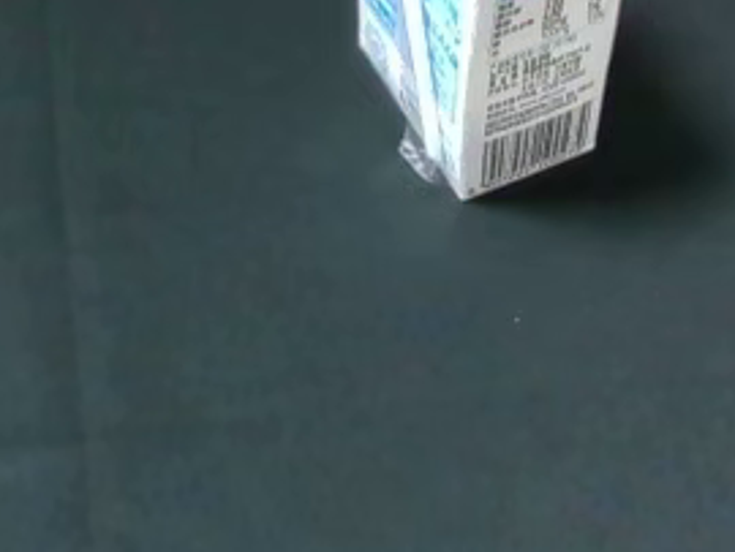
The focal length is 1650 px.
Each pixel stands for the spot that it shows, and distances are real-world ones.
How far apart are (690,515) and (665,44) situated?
14.6 centimetres

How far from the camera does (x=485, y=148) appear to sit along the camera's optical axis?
0.430m

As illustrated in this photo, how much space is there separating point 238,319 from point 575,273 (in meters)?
0.087

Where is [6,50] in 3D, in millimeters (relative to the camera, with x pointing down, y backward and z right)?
(-64, -471, -102)

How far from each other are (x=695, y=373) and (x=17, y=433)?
167 mm

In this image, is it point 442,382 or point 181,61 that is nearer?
point 442,382

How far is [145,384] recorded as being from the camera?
1.340ft

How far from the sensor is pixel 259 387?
1.341ft

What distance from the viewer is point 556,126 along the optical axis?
43.5 cm

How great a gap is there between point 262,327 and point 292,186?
46 millimetres

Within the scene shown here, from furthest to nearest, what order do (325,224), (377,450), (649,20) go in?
(649,20) → (325,224) → (377,450)

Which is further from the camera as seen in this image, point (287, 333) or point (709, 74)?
point (709, 74)

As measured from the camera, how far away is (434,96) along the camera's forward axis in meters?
0.432

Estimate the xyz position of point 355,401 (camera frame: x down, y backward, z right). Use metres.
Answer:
(0.031, -0.407, -0.003)

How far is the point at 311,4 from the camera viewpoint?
0.483 m

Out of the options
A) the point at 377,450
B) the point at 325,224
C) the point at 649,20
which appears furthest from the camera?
the point at 649,20

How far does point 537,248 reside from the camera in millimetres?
435

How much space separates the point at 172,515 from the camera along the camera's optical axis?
0.388 meters

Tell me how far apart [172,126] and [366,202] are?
0.194 feet

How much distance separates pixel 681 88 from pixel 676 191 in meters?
0.035

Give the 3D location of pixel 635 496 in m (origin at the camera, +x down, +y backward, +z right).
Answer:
(0.052, -0.394, 0.063)

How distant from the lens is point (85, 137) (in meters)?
0.453

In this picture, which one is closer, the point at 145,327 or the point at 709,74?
the point at 145,327
